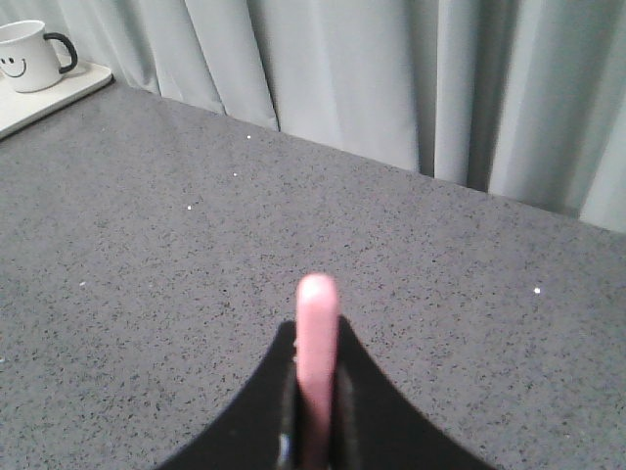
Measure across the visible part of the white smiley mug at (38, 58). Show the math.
Physical size ≈ 11.5 cm
Edge pixels: (38, 21), (38, 89)
Size in pixels = 89 - 21 = 68 px
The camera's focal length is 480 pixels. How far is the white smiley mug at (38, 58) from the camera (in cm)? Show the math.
Distance from the camera = focal length × physical size / size in pixels = 480 × 11.5 / 68 = 81.2 cm
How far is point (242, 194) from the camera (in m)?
0.532
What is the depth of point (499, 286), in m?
0.401
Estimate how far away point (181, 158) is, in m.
0.600
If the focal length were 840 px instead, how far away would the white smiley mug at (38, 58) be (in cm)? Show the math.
Distance from the camera = focal length × physical size / size in pixels = 840 × 11.5 / 68 = 142.1 cm
